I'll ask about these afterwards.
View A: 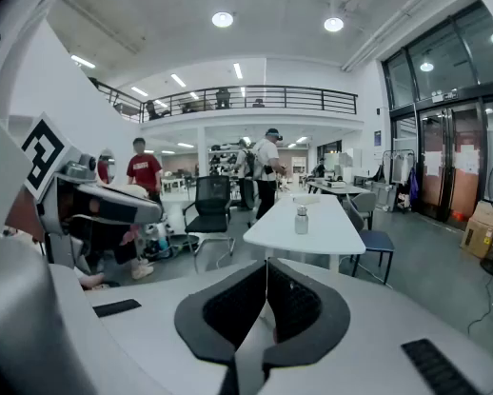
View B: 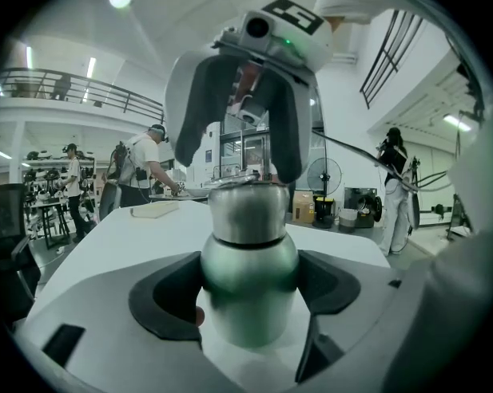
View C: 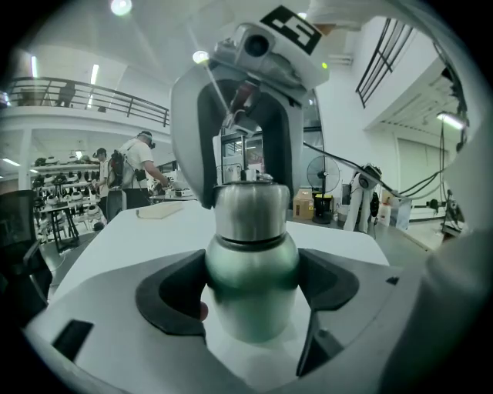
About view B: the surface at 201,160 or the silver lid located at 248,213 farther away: The surface at 201,160.
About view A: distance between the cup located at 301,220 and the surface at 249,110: 13.5 ft.
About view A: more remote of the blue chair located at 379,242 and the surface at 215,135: The surface at 215,135.
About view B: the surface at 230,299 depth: 0.2 ft.
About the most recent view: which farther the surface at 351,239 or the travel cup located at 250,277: The surface at 351,239.
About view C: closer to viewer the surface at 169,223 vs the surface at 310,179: The surface at 169,223.
